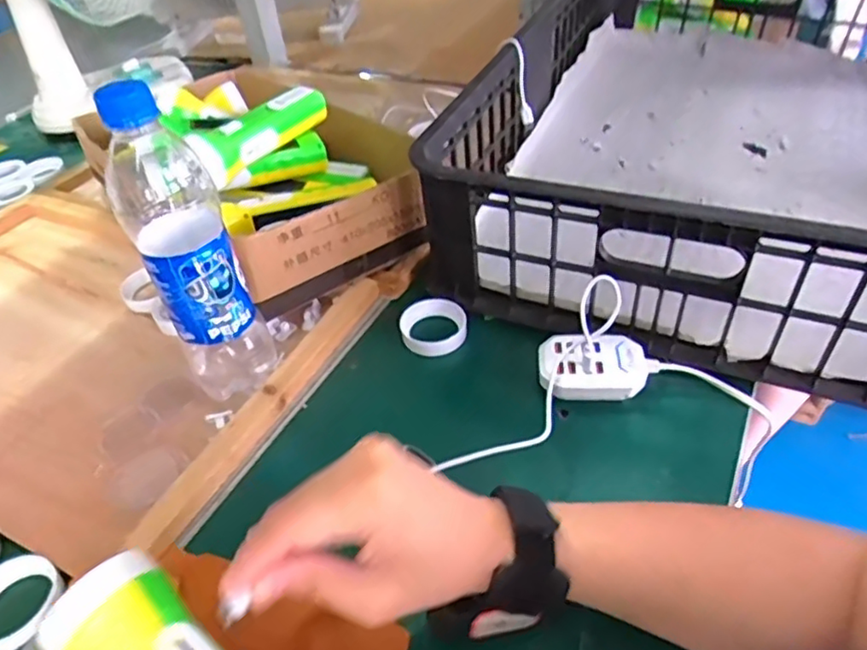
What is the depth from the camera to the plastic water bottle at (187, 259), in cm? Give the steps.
Edge pixels: (108, 83), (258, 389)
Physical span across the view ≈ 23.2 cm
Span in the image = √((258 - 108)² + (389 - 83)²) = 341 px
Focal length ≈ 630 px
Distance = focal length × physical span / span in the image = 630 × 23.2 / 341 = 42.9 cm
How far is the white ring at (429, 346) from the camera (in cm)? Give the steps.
Edge pixels: (399, 327), (467, 327)
Physical span across the view ≈ 5.7 cm
Span in the image = 467 - 399 = 68 px
Distance = focal length × physical span / span in the image = 630 × 5.7 / 68 = 52.8 cm
